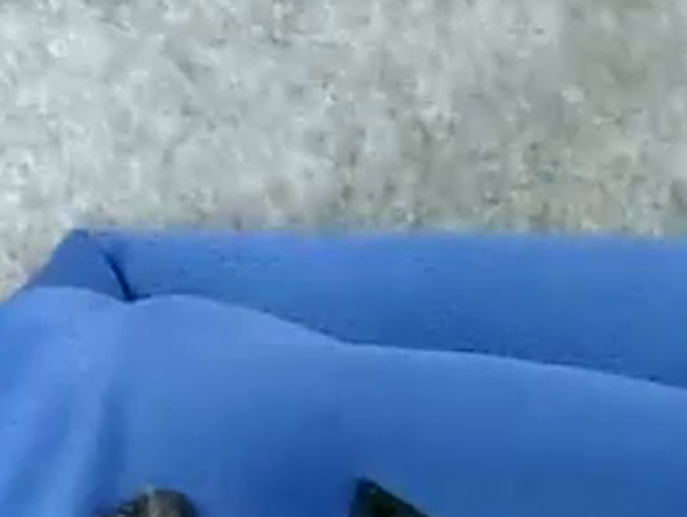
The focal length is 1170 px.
<question>Distance from camera: which is greater, the spot at (x=468, y=143) or the spot at (x=256, y=376)? Use a full sentence.</question>
<answer>Between the spot at (x=468, y=143) and the spot at (x=256, y=376), the one lying at greater depth is the spot at (x=468, y=143).</answer>
<question>Estimate how far from the lens the spot at (x=187, y=500) is. Measure in mm. Use a full sentence.</question>
<answer>In camera coordinates, the spot at (x=187, y=500) has a depth of 126 millimeters.</answer>
<question>The blue shirt at (x=670, y=479) is how far from the camera (mm)? Use a full sentence.</question>
<answer>From the look of it, the blue shirt at (x=670, y=479) is 132 millimeters from the camera.</answer>
